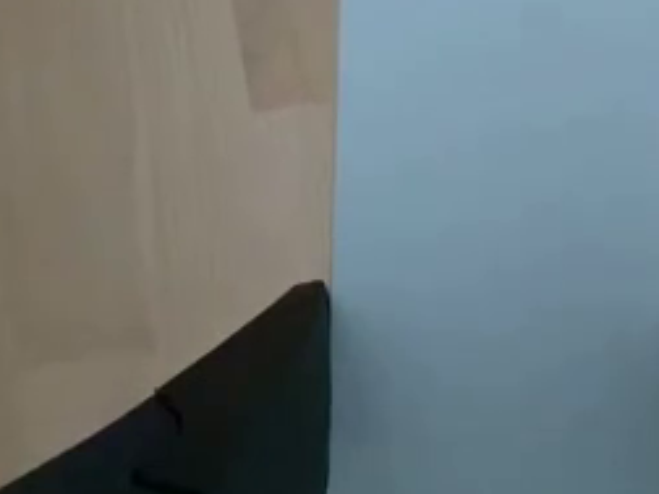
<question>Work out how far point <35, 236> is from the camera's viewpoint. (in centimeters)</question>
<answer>27.4 centimeters</answer>
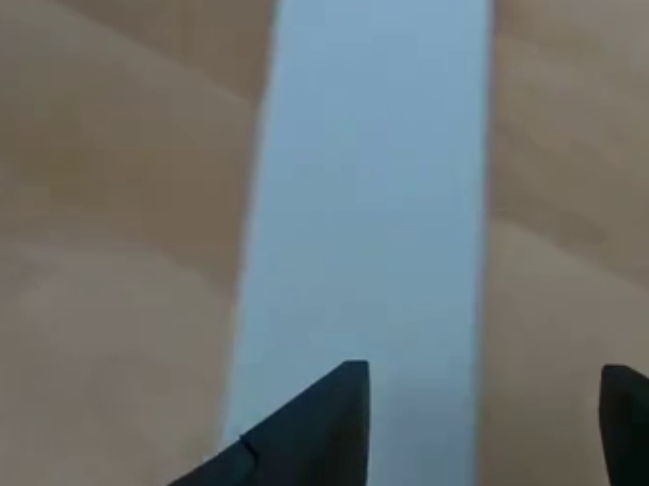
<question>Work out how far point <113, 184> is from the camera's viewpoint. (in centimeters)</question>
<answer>16.7 centimeters</answer>
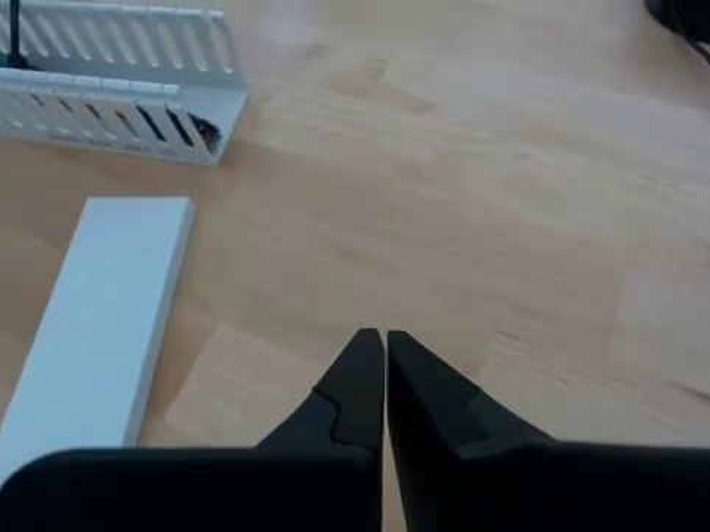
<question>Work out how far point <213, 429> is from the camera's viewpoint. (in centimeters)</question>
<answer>18.4 centimeters</answer>
